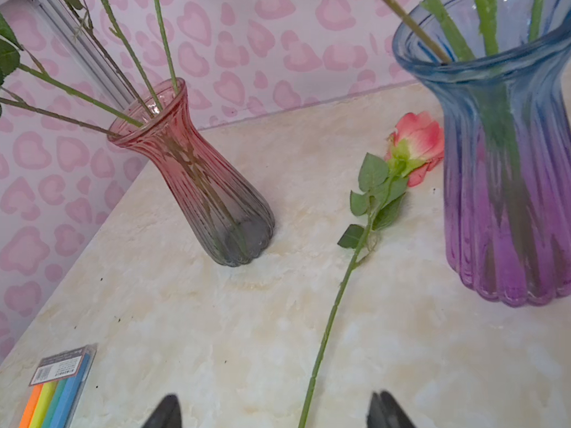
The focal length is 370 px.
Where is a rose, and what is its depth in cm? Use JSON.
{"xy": [414, 144], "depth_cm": 42.5}
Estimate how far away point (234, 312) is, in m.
0.45
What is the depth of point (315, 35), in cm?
61.3
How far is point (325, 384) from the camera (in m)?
0.34
